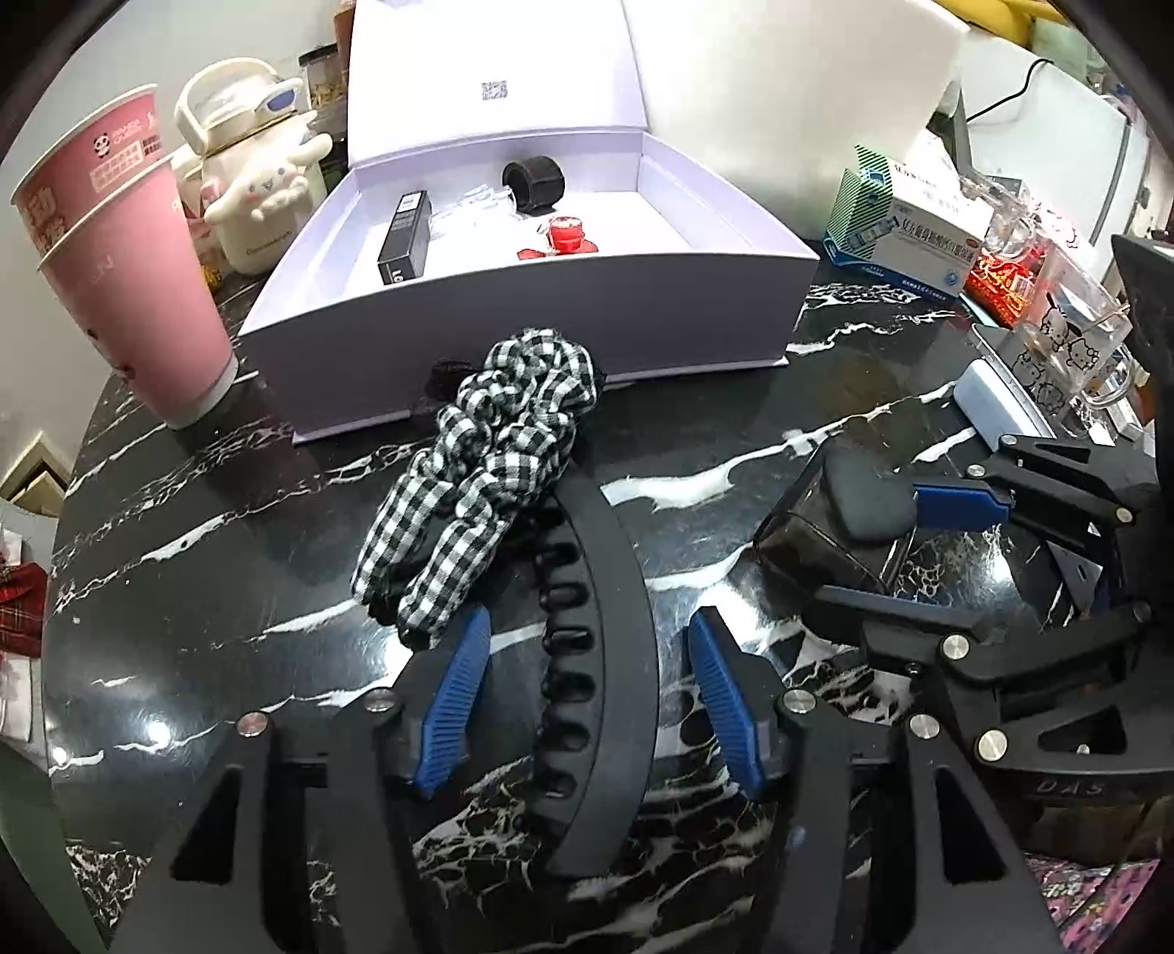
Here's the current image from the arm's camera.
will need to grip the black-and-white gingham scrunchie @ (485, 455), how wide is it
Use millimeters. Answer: It's about 31 mm across.
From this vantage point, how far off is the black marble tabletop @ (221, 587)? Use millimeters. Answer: The camera is 127 mm from the black marble tabletop @ (221, 587).
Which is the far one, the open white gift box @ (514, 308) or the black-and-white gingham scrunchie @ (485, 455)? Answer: That would be the open white gift box.
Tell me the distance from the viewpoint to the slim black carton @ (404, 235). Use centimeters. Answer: It's 20.5 cm away.
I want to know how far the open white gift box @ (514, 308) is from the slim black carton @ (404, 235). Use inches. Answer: It's about 5.1 in.
